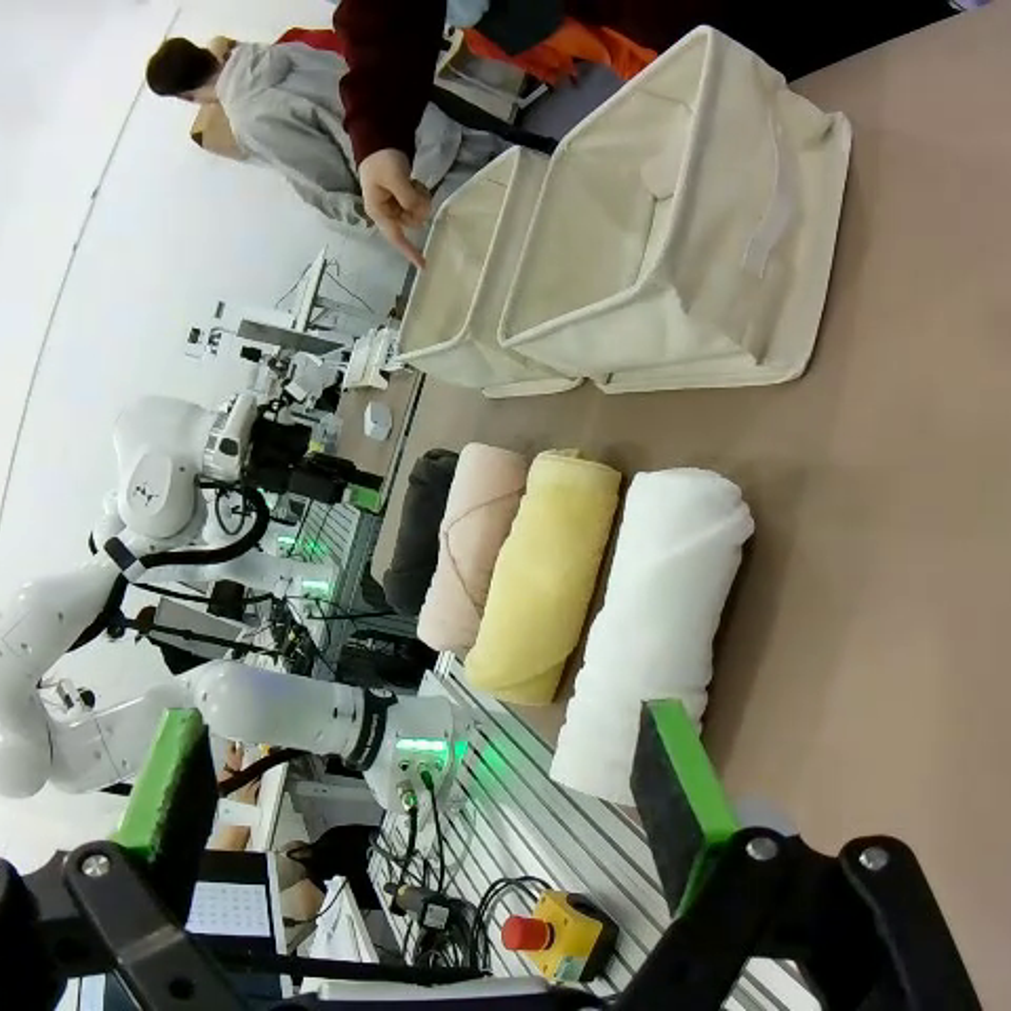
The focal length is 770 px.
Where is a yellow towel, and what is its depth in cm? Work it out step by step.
Pixel: (548, 563)
Endpoints: (506, 701), (582, 459)
Span in the image = √((582 - 506)² + (701 - 459)²) = 254 px
Actual span ≈ 20.9 cm
Depth = focal length × actual span / span in the image = 770 × 20.9 / 254 = 63.4 cm
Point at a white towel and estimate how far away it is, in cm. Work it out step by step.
Pixel: (687, 517)
Endpoints: (610, 798), (702, 470)
Span in the image = √((702 - 610)² + (798 - 470)²) = 341 px
Actual span ≈ 20.9 cm
Depth = focal length × actual span / span in the image = 770 × 20.9 / 341 = 47.2 cm
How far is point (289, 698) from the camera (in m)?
1.05
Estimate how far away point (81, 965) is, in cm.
8.8
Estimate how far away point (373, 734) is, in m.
1.11
